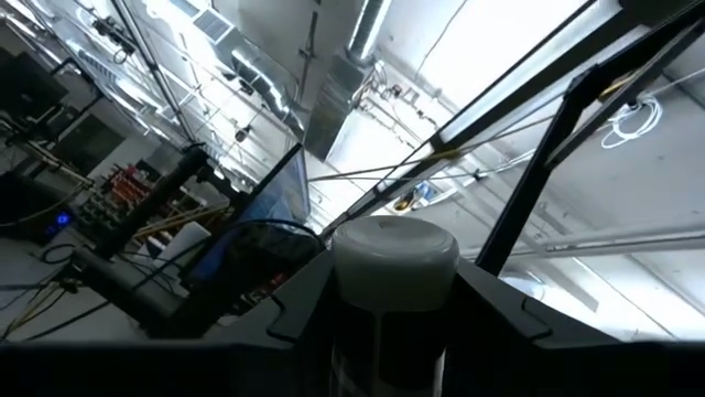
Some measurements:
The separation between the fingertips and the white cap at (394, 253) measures 0.027 meters.
